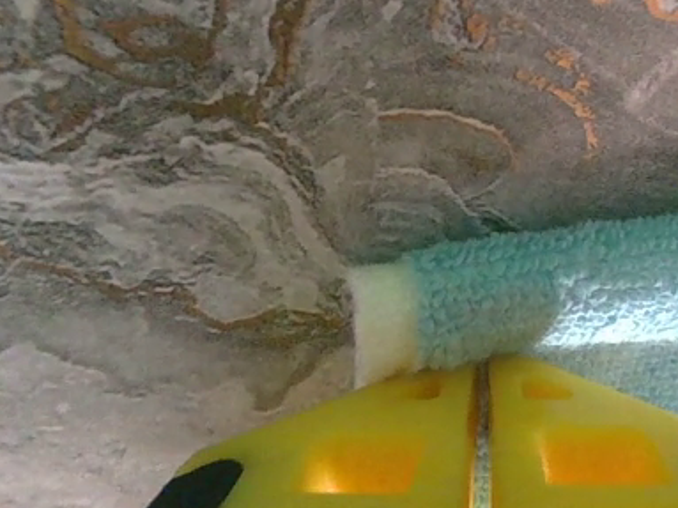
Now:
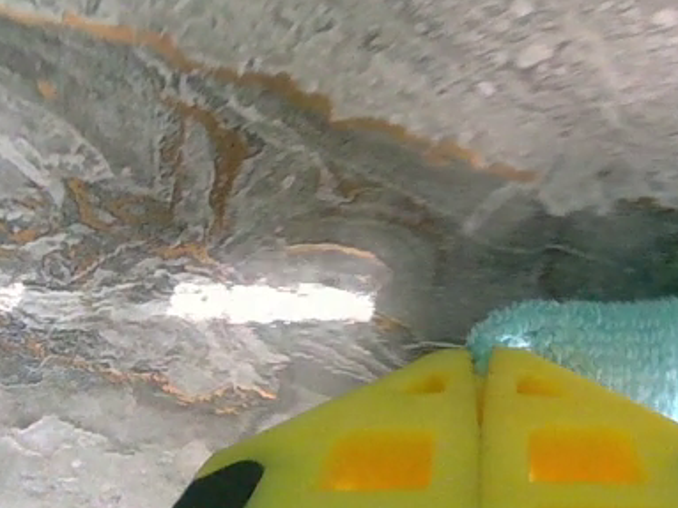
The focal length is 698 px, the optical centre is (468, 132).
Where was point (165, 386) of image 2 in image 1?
[191, 307]
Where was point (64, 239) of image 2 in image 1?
[39, 80]
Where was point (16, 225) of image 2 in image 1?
out of view
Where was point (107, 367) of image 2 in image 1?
[107, 277]
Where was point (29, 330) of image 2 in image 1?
out of view
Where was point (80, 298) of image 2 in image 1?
[66, 174]
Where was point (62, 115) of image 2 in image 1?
out of view
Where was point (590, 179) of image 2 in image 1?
out of view
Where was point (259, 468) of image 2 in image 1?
on the gripper
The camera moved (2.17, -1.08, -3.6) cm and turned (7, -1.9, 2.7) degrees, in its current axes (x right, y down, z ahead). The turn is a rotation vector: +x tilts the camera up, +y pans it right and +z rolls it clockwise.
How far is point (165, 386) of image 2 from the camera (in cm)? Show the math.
Same point in image 1: (191, 307)
Lens distortion: small
With the camera's turn undone = (191, 307) rotated by (-7, 1.9, -2.7) degrees = (218, 411)
Disparity in x = 218 - 165 = 53 px
Pixels from centre = 218 - 468 = -250 px
Depth = (focal length × move right - pixels from centre × move ahead) / disparity = (698 × 2.17 - (-250) × (-3.6)) / 53 = (1514.66 - 900) / 53 = 614.66 / 53 = 11.6 cm
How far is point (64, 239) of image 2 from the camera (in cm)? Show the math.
Same point in image 1: (39, 80)
Lens distortion: small
With the camera's turn undone = (39, 80) rotated by (-7, 1.9, -2.7) degrees = (70, 185)
Disparity in y = 185 - 239 = -54 px
Pixels from centre = 185 - 132 = 53 px
Depth = (focal length × move down - pixels from centre × move ahead) / disparity = (698 × (-1.08) - 53 × (-3.6)) / (-54) = (-753.84 - (-190.8)) / (-54) = -563.04 / (-54) = 10.4 cm
